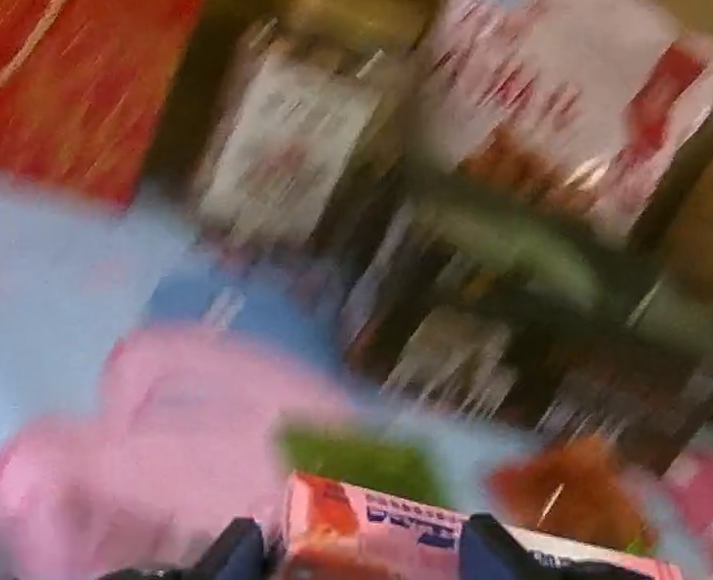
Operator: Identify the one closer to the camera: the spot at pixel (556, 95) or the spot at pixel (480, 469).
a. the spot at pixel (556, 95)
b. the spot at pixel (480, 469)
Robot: b
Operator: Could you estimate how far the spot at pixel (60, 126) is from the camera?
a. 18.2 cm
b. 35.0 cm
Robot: b
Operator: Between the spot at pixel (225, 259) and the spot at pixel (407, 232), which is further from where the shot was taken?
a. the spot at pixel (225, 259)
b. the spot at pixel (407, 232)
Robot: a
